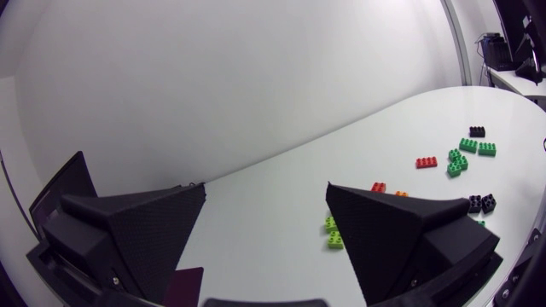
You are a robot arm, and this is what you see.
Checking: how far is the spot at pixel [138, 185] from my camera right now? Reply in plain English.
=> The camera sees the spot at pixel [138, 185] at a depth of 911 mm.
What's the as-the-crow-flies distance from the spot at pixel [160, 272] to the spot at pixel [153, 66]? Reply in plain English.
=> The 3D distance between the spot at pixel [160, 272] and the spot at pixel [153, 66] comes to 901 mm.
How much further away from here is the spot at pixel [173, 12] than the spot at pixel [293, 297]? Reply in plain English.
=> The range offset of the spot at pixel [173, 12] beyond the spot at pixel [293, 297] is 408 mm.
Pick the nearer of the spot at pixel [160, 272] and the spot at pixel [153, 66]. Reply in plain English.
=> Of the spot at pixel [160, 272] and the spot at pixel [153, 66], the camera is closer to the spot at pixel [160, 272].
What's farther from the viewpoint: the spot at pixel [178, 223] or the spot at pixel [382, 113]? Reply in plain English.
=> Between the spot at pixel [178, 223] and the spot at pixel [382, 113], the object deeper in the scene is the spot at pixel [382, 113].
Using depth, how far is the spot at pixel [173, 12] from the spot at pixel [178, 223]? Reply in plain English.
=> In the real scene, the spot at pixel [173, 12] and the spot at pixel [178, 223] are separated by 918 mm, point to point.
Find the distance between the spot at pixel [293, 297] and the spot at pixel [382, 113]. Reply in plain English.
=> Measured in 3D, the distance from the spot at pixel [293, 297] to the spot at pixel [382, 113] is 831 mm.
